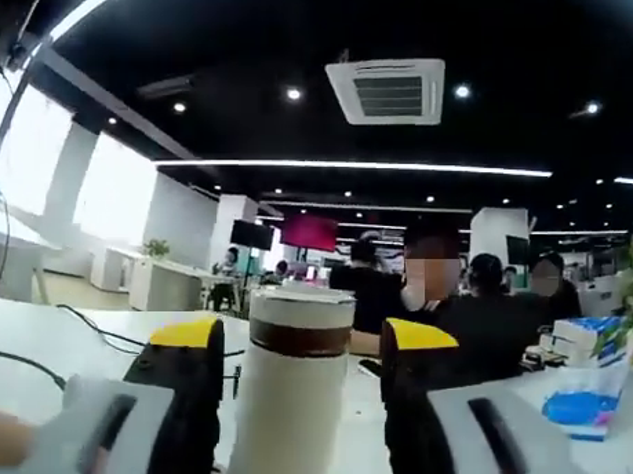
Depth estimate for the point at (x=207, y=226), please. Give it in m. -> 6.44
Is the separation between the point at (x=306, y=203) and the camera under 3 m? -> Nope
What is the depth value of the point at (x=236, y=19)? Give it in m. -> 1.96
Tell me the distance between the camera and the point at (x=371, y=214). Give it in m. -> 5.99
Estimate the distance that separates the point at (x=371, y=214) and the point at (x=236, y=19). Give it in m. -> 4.66
